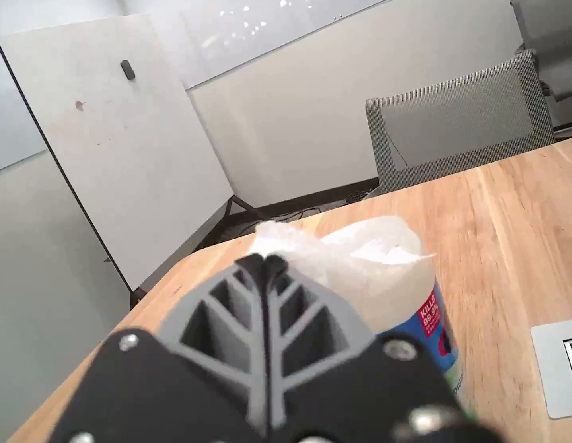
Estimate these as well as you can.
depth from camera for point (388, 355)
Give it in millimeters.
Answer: Roughly 77 millimeters from the viewpoint.
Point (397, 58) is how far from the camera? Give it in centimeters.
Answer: Depth: 227.2 centimeters.
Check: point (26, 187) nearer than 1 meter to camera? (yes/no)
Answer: no
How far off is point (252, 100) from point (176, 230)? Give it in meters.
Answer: Straight line: 1.064 meters.
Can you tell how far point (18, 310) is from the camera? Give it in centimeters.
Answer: Somewhere near 168.5 centimeters.
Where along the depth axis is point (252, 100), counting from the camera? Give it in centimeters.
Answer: Estimated at 266.5 centimeters.
